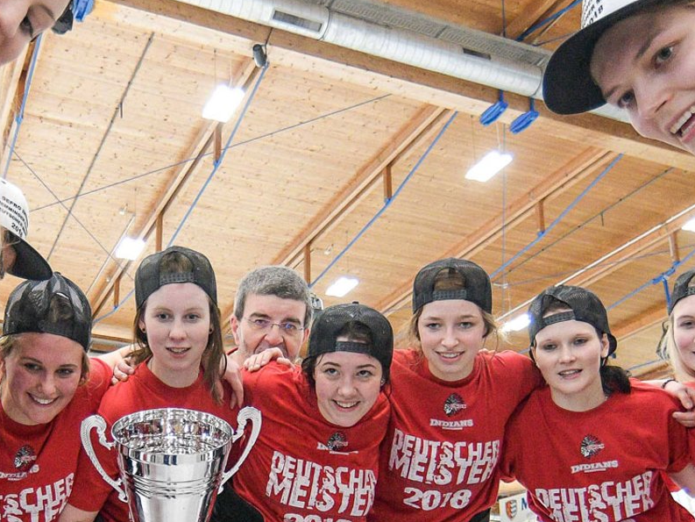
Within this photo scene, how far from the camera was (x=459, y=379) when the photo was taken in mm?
2912

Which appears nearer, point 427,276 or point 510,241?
point 427,276

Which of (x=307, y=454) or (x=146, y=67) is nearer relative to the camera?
(x=307, y=454)

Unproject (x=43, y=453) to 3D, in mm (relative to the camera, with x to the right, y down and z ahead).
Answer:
(-866, 545, 2419)

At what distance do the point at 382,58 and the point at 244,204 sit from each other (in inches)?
125

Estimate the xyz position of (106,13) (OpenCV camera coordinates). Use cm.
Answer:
(-153, -155, 567)

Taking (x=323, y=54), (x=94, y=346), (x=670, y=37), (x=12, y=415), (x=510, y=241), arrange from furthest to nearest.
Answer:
(x=94, y=346), (x=510, y=241), (x=323, y=54), (x=12, y=415), (x=670, y=37)

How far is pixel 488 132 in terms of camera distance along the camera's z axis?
862 centimetres

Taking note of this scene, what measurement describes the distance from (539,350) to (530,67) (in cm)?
423

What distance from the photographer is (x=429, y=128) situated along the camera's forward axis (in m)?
8.41

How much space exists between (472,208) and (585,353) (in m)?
7.12

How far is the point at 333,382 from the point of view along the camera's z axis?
2.64m

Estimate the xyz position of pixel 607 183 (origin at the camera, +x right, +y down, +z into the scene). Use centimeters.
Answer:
(253, -73, 960)

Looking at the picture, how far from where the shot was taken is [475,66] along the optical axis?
261 inches

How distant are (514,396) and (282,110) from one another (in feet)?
17.9

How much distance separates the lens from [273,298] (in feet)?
10.6

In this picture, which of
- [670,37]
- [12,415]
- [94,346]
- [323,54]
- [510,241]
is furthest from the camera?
[94,346]

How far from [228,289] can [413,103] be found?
4220 millimetres

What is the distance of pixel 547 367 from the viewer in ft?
9.59

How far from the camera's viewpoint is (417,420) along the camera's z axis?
2.83 meters

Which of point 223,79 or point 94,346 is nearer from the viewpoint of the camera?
point 223,79

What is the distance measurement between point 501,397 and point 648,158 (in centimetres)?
566

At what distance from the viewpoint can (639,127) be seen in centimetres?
196
